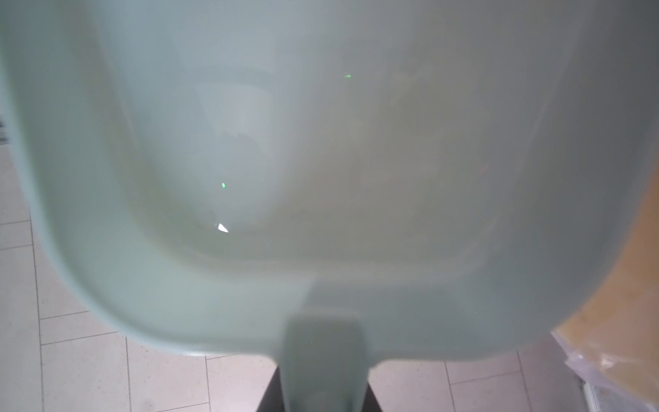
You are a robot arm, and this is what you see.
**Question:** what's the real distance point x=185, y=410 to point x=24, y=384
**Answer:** Straight line: 9.4 inches.

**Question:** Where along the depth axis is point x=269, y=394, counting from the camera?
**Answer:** The depth is 2.5 inches.

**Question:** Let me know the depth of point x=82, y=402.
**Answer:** About 12.7 inches.

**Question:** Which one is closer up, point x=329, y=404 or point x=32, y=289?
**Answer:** Point x=329, y=404 sits closer.

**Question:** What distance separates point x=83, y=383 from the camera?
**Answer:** Roughly 13.0 inches from the viewpoint.

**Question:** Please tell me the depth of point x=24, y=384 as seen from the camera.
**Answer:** Roughly 12.5 inches from the viewpoint.

